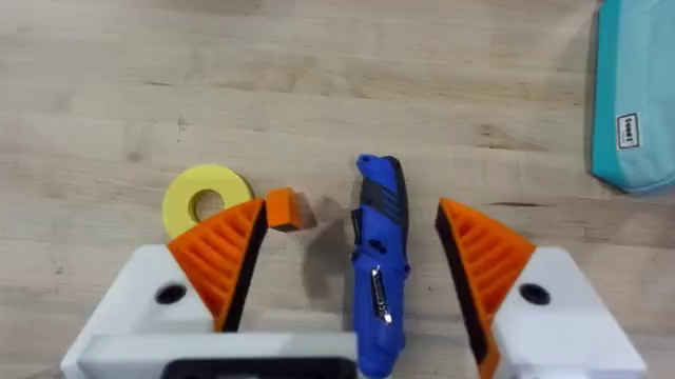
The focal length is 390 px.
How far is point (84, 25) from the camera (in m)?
0.44
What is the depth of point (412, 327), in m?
0.38
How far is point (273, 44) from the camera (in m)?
0.43
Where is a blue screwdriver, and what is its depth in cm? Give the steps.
Position in the image: (377, 262)
Opposite edges: (352, 266), (409, 266)
Span in pixels = 409 − 352 = 57 px
Real span ≈ 5.3 cm
Depth = focal length × real span / span in pixels = 390 × 5.3 / 57 = 36.3 cm
